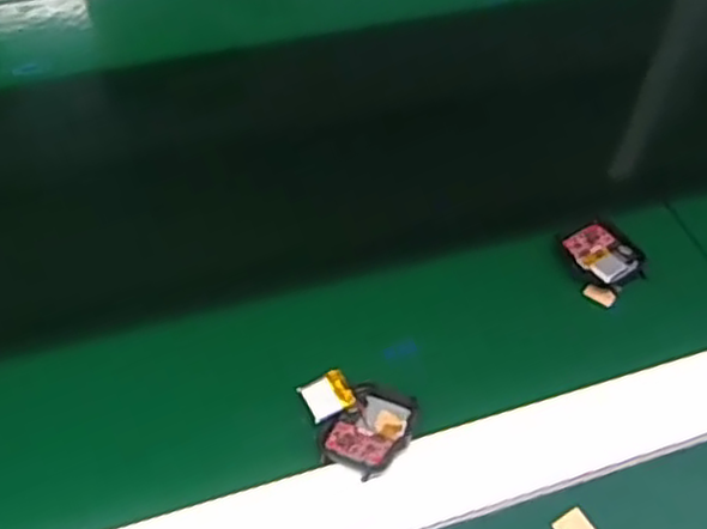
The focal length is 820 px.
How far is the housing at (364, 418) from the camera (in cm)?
37.8
